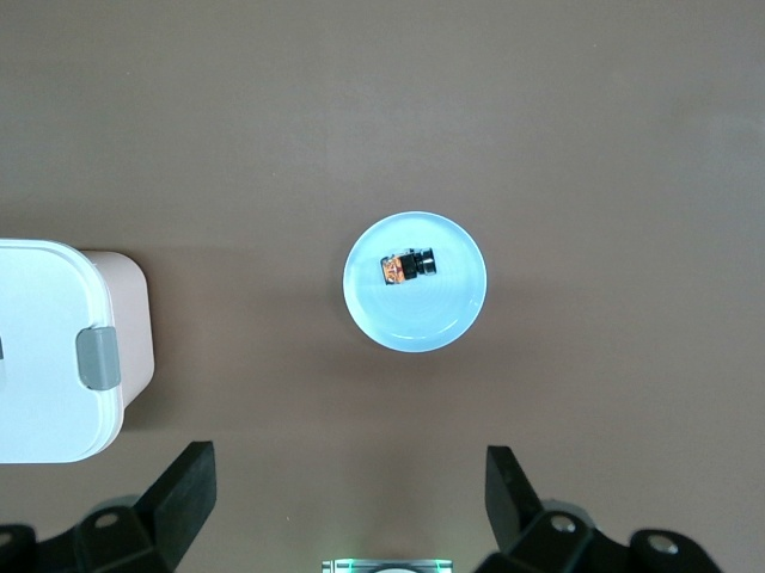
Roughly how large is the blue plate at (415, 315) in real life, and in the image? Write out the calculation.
Real span ≈ 18.3 cm
Opposite edges: (343, 281), (485, 281)
Apparent span = 485 - 343 = 142 px
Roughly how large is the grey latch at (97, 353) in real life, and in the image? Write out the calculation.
Real span ≈ 6.3 cm
Opposite edges: (95, 329), (101, 389)
Apparent span = sqrt((101 - 95)^2 + (389 - 329)^2) = 60 px
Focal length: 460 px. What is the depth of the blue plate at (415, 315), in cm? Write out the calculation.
Depth = focal length * real span / apparent span = 460 * 18.3 / 142 = 59.3 cm
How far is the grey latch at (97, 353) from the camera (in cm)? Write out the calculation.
Depth = focal length * real span / apparent span = 460 * 6.3 / 60 = 48.3 cm
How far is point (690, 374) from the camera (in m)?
0.637
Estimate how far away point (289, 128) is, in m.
0.576
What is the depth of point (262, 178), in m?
0.587
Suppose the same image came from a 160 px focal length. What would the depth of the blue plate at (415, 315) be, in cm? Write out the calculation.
Depth = focal length * real span / apparent span = 160 * 18.3 / 142 = 20.6 cm
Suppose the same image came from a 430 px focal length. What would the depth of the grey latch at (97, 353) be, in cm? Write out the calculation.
Depth = focal length * real span / apparent span = 430 * 6.3 / 60 = 45.1 cm
